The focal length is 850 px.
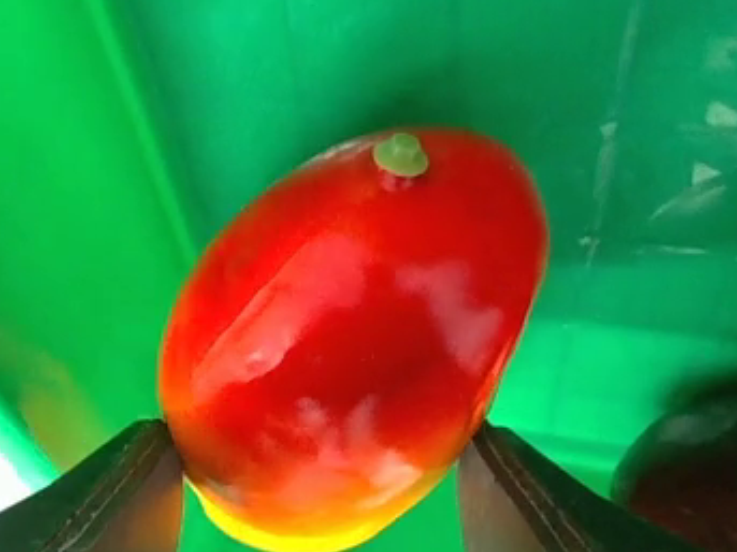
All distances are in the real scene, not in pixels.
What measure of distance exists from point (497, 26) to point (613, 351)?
84 millimetres

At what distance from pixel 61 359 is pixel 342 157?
6.0cm

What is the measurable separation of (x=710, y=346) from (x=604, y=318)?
2.2 centimetres

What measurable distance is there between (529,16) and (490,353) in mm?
50

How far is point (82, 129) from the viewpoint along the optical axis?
13.6cm

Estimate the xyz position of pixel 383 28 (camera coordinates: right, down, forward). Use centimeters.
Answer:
(0.2, -3.8, 13.3)

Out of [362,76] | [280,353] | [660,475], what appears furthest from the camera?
[660,475]

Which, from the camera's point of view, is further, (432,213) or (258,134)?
(258,134)

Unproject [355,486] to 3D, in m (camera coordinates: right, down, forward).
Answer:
(-0.002, 0.032, 0.128)

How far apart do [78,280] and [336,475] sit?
5.6 centimetres

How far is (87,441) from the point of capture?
15.4 centimetres

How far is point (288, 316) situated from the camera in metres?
0.120

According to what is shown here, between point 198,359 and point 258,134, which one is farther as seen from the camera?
point 258,134

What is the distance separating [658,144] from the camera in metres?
0.140

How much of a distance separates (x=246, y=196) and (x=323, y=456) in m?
0.065

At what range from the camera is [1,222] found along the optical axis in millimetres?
120

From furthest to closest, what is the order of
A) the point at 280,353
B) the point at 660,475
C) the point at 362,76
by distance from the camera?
1. the point at 660,475
2. the point at 362,76
3. the point at 280,353

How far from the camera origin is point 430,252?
4.74 inches

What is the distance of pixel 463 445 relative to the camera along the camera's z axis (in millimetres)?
130

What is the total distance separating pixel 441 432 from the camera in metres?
0.128

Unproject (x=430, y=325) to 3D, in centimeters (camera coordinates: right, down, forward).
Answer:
(0.9, 0.7, 12.1)

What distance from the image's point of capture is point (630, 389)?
19.6 cm
